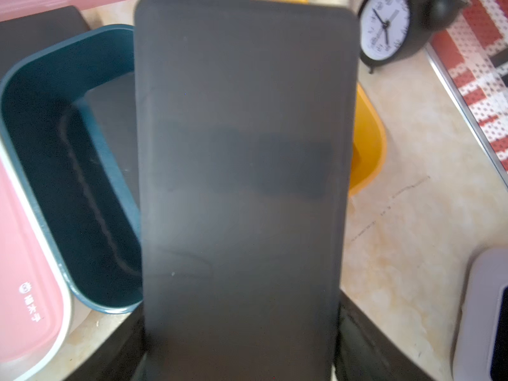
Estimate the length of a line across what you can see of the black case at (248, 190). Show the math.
Actual span ≈ 6.7 cm
Endpoints: (139, 190), (347, 190)
Span in the image = 347 − 139 = 208 px
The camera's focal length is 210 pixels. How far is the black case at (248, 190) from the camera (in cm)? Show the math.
Depth = focal length × actual span ÷ span in the image = 210 × 6.7 ÷ 208 = 6.8 cm
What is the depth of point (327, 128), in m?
0.068
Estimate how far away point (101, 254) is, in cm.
22.8
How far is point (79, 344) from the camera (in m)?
0.239
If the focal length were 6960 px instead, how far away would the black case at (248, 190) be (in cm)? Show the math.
Depth = focal length × actual span ÷ span in the image = 6960 × 6.7 ÷ 208 = 224.2 cm
